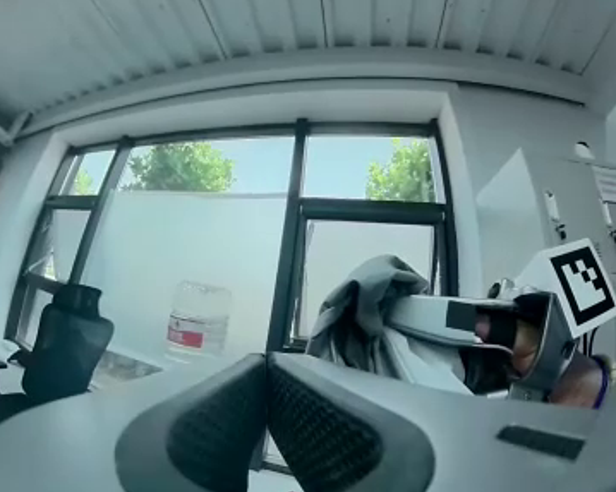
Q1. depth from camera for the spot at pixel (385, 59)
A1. 1.53 m

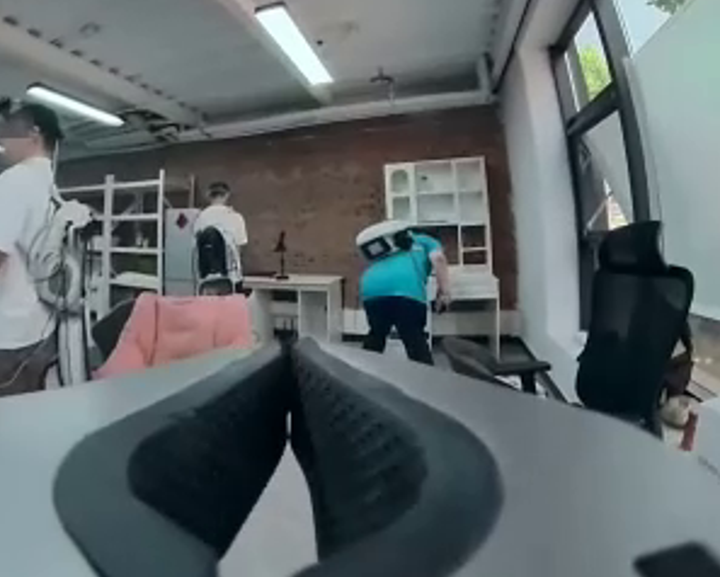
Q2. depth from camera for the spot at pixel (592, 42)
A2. 2.15 m

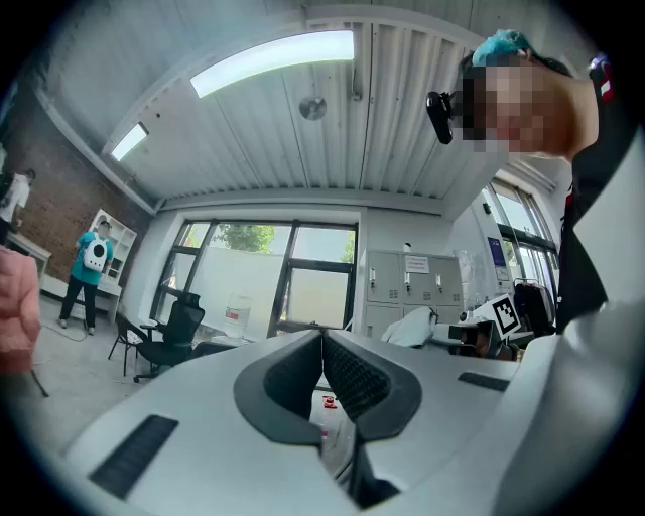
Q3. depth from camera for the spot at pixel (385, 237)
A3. 1.99 m

